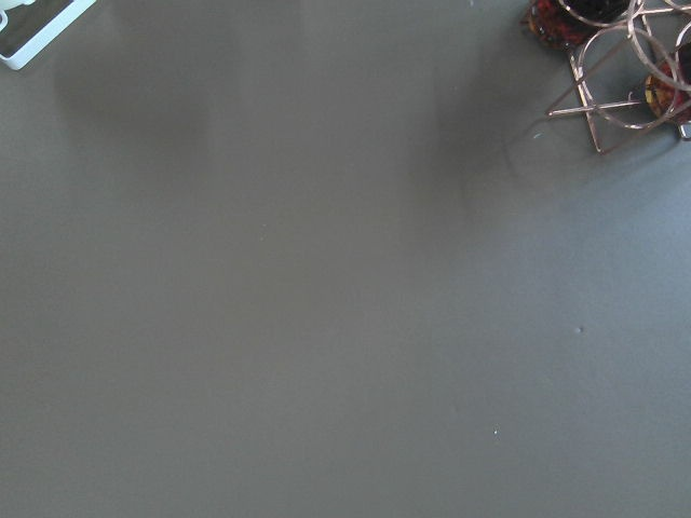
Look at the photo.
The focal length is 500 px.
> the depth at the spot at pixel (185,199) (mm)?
That's 386 millimeters.
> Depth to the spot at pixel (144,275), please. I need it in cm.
37.1 centimeters.
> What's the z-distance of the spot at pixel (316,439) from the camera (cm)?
The camera is 36.5 centimeters from the spot at pixel (316,439).
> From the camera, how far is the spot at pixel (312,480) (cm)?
It's 35.9 centimeters away.
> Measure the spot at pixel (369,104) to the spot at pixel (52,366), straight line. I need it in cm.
That's roughly 31.3 centimeters.
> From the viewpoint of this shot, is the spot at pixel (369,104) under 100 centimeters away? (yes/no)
Yes.
